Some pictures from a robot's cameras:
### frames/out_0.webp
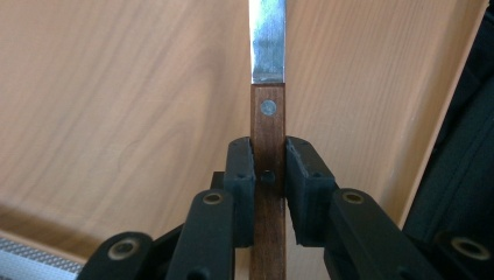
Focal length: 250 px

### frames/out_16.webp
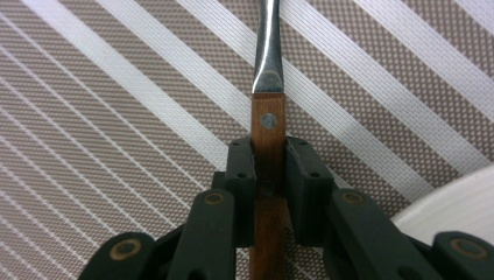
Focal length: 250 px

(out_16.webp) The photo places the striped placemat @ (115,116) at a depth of 12.4 cm.
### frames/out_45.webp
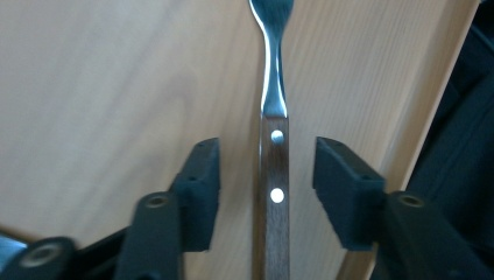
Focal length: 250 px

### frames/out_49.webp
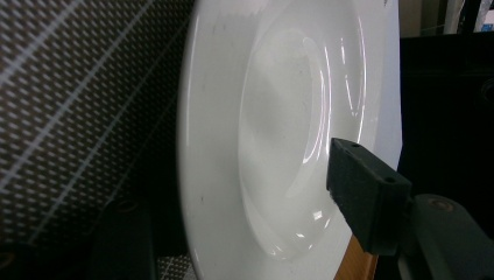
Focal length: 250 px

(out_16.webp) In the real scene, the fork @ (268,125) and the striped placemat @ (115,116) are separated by 7.9 cm, point to point.
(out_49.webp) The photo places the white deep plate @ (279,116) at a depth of 14.7 cm.
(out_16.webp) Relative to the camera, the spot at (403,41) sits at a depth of 10.4 cm.
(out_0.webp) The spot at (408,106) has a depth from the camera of 14.4 cm.
